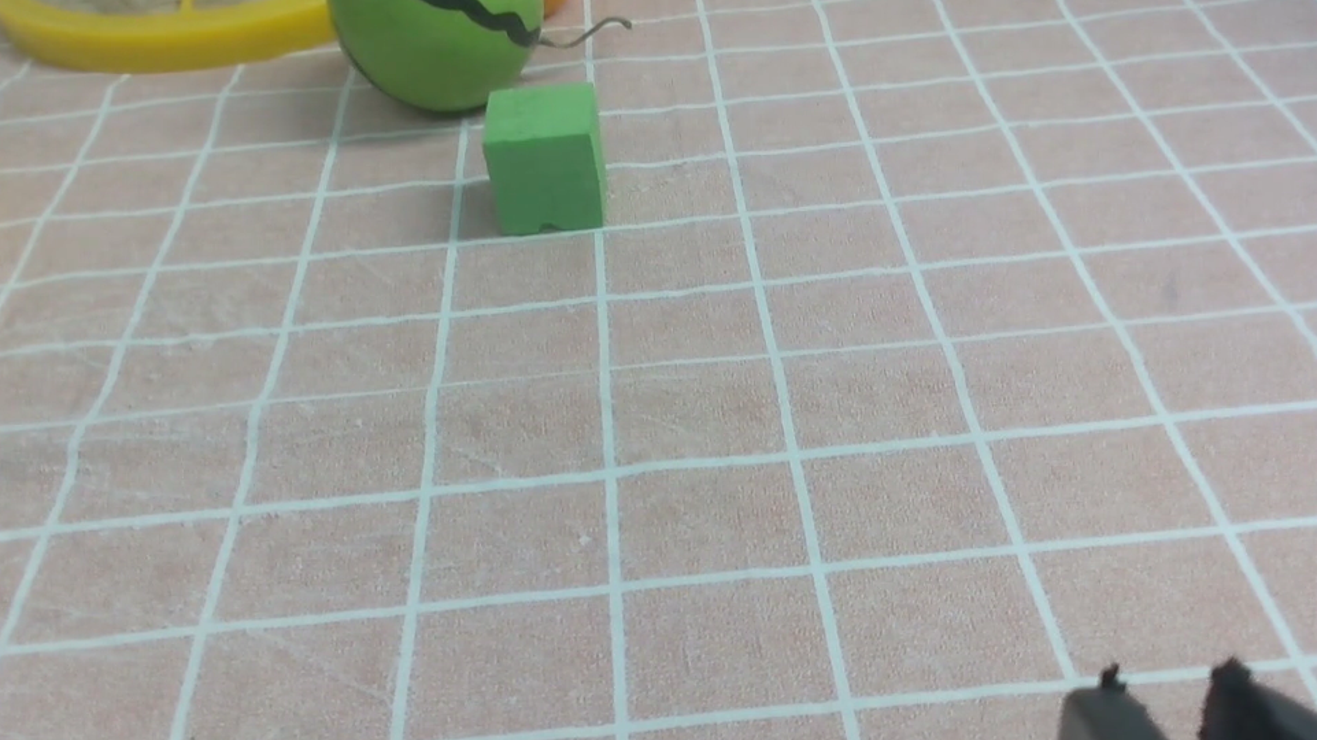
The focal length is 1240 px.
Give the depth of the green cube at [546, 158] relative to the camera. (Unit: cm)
I'd say 39.6 cm.

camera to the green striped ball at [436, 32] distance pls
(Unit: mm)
It's roughly 440 mm from the lens.

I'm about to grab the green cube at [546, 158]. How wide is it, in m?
Maybe 0.037 m.

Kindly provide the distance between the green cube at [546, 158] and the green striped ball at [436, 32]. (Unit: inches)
approx 3.3 in

